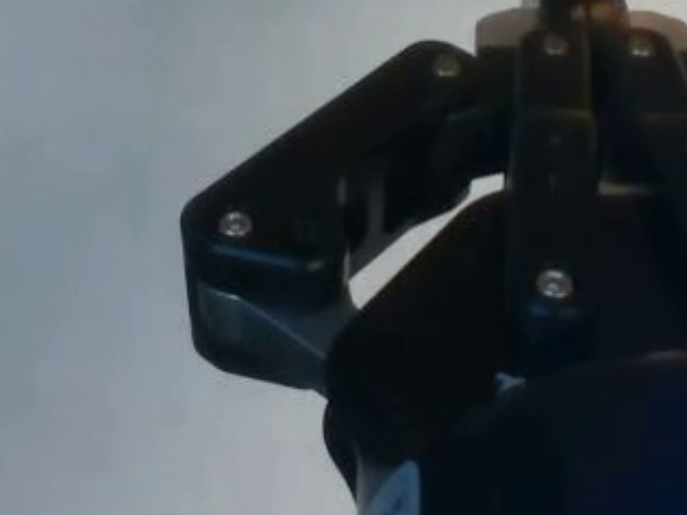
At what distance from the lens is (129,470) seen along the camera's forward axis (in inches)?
19.34

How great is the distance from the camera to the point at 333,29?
0.413 m

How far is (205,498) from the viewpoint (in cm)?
49.6

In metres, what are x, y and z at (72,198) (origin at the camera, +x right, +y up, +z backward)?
(-0.090, 0.020, -0.444)

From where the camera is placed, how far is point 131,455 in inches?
19.22

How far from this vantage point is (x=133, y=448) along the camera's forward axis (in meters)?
0.487

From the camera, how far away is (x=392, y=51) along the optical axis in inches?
16.32

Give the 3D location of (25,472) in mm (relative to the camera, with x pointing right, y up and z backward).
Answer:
(-116, -78, -494)

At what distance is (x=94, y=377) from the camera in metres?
0.474

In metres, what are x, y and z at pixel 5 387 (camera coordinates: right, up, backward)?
(-0.120, -0.046, -0.478)

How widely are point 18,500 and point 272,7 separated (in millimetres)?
214

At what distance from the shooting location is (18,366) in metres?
0.474

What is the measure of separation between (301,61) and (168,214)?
0.071 meters

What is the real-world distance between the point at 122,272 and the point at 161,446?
0.234 feet

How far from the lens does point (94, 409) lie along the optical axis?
481mm

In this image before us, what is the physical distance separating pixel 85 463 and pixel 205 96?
0.151m

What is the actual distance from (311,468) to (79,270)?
11.2 cm
